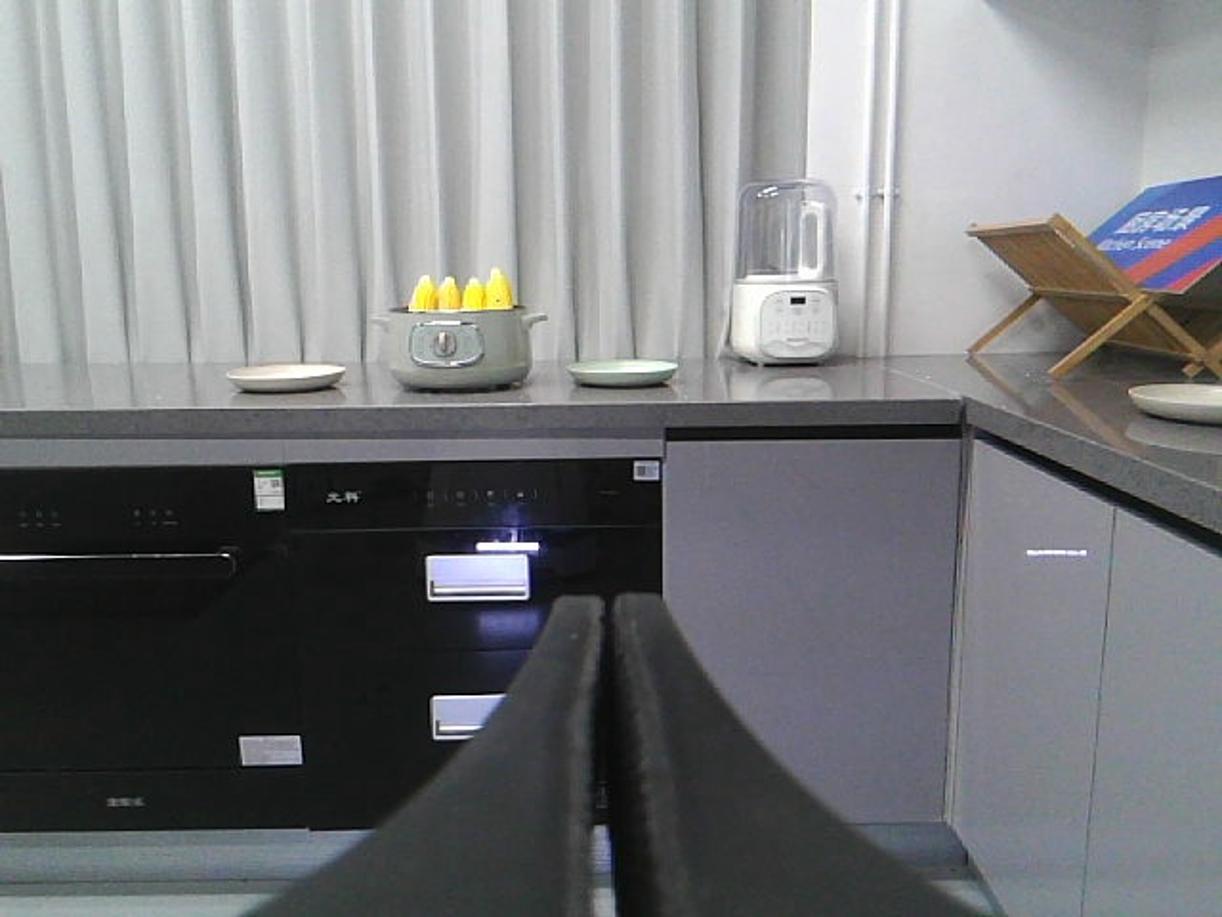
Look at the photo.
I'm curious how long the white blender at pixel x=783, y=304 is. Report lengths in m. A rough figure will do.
0.36 metres

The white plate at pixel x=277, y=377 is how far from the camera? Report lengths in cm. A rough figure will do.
162 centimetres

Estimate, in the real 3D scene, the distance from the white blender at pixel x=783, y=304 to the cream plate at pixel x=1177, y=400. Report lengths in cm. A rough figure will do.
75 centimetres

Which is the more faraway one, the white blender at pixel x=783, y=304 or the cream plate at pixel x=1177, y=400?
the white blender

